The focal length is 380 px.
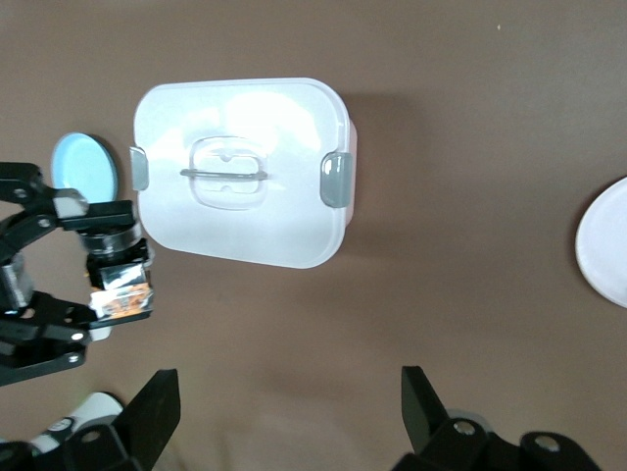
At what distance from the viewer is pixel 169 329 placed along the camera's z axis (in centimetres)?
81.4

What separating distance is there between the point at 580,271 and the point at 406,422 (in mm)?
495

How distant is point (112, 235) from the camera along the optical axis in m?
0.37

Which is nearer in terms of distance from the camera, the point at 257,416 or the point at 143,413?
the point at 143,413

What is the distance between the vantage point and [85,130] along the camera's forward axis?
79.7 cm

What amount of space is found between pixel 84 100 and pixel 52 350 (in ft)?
2.01

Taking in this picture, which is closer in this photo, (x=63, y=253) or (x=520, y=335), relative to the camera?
(x=520, y=335)

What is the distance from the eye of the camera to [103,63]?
2.452ft

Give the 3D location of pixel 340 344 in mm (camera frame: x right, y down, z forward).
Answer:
(43, 189, 666)

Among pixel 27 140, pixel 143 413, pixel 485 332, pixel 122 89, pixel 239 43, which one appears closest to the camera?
pixel 143 413

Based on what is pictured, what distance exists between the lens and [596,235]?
1.625 feet

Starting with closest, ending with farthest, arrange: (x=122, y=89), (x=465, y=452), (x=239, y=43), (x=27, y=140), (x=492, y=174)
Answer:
(x=465, y=452)
(x=492, y=174)
(x=239, y=43)
(x=122, y=89)
(x=27, y=140)

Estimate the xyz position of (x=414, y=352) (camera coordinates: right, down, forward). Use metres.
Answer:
(0.162, 0.189, 0.619)

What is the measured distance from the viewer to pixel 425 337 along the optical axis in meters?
0.61

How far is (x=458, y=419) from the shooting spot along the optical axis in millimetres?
110

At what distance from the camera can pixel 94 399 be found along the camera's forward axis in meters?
0.91

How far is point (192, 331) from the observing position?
79.1 cm

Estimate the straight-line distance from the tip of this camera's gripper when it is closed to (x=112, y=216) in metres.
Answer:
0.28

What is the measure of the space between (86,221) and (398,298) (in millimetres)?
449

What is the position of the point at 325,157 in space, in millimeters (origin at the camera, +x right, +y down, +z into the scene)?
(12, -95, 455)

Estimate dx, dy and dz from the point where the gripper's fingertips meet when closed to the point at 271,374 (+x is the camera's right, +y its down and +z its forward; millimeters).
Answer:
(-74, 206, 571)

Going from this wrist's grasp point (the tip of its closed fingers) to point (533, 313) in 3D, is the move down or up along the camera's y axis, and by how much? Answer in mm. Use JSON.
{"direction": "down", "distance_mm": 51}

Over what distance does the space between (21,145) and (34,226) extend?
72.2 cm

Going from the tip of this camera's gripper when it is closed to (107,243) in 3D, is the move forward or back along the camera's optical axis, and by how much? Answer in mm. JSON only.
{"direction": "forward", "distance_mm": 202}

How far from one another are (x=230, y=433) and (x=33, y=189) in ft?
2.16

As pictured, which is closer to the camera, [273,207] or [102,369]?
[273,207]

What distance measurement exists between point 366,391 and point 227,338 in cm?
29.0
